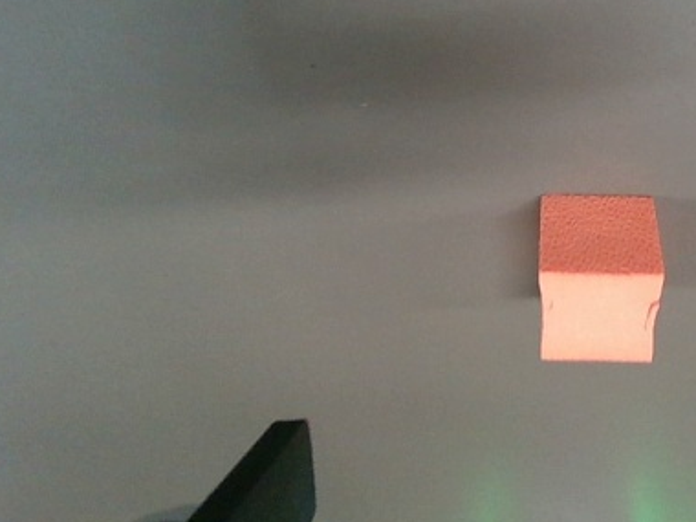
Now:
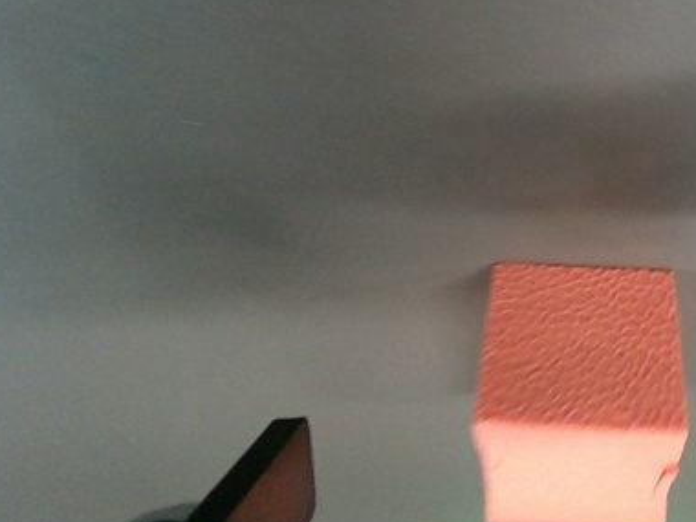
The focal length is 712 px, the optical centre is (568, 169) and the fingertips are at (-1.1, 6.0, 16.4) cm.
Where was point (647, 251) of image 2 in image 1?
[637, 184]
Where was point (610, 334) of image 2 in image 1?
[616, 229]
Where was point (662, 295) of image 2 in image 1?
[646, 209]
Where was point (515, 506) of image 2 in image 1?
[560, 342]
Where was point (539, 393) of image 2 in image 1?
[576, 258]
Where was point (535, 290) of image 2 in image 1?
[568, 208]
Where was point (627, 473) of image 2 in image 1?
[629, 309]
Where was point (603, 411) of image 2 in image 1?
[614, 265]
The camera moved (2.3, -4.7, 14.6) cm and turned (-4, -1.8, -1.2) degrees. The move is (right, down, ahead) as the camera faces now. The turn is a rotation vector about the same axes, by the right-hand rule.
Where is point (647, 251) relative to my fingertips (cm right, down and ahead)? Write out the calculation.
Same point in image 1: (637, 184)
Lens distortion: small
Without the rotation = (637, 184) rotated by (4, 1.8, 1.2) degrees = (660, 136)
Disparity in y = 136 - 251 = -115 px
Pixels from centre = 136 - 169 = -33 px
Depth = (focal length * move down - pixels from centre * move ahead) / disparity = (712 * (-4.7) - (-33) * 14.6) / (-115) = (-3346.4 - (-481.8)) / (-115) = -2864.6 / (-115) = 24.9 cm
Right of the camera = (x - centre x) * depth / focal length = (647 - 568) * 24.9 / 712 = 2.8 cm
Down from the camera = (y - centre y) * depth / focal length = (251 - 169) * 24.9 / 712 = 2.9 cm
Offset = (right, down, depth) - fingertips = (2.8, 2.9, 24.9) - (-1.1, 6.0, 16.4) = (3.9, -3.1, 8.5) cm
Between the fingers? no
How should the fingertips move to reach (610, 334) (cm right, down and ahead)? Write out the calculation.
Same point in image 1: (616, 229)
Lens distortion: small
Without the rotation = (616, 229) rotated by (4, 1.8, 1.2) degrees = (638, 180)
Disparity in y = 180 - 334 = -154 px
Pixels from centre = 180 - 169 = 11 px
Depth = (focal length * move down - pixels from centre * move ahead) / disparity = (712 * (-4.7) - 11 * 14.6) / (-154) = (-3346.4 - 160.6) / (-154) = -3507 / (-154) = 22.8 cm
Right of the camera = (x - centre x) * depth / focal length = (610 - 568) * 22.8 / 712 = 1.3 cm
Down from the camera = (y - centre y) * depth / focal length = (334 - 169) * 22.8 / 712 = 5.3 cm
Offset = (right, down, depth) - fingertips = (1.3, 5.3, 22.8) - (-1.1, 6.0, 16.4) = (2.4, -0.7, 6.4) cm
Between the fingers? no
